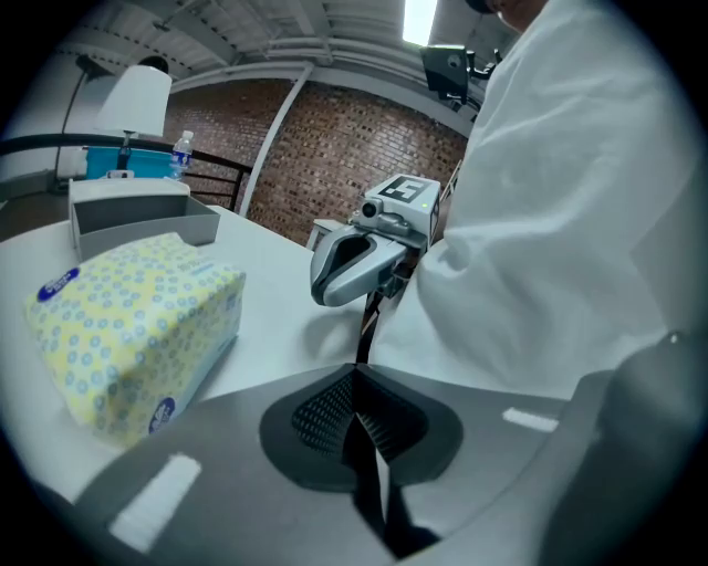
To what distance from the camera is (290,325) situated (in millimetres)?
191

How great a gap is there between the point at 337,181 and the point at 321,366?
2.020m

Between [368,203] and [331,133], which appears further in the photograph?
[331,133]

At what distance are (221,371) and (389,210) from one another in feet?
0.721

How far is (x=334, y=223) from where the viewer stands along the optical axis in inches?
56.22

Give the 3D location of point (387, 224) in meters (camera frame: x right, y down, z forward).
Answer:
(0.034, -0.058, 0.165)

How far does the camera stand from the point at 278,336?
16.9 cm

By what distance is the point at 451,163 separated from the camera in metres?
1.516

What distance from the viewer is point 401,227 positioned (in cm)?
16.0

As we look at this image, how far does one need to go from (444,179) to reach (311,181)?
1540mm

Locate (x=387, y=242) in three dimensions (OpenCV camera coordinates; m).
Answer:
(0.032, -0.037, 0.156)

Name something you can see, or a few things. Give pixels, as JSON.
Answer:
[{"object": "tissue pack", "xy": [133, 333]}]

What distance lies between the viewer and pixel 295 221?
1955mm

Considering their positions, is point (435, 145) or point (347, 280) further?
point (435, 145)

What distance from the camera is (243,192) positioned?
5.890 feet

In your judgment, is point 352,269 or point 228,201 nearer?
point 352,269

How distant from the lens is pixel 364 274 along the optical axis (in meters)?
0.131

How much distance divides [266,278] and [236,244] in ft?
0.422
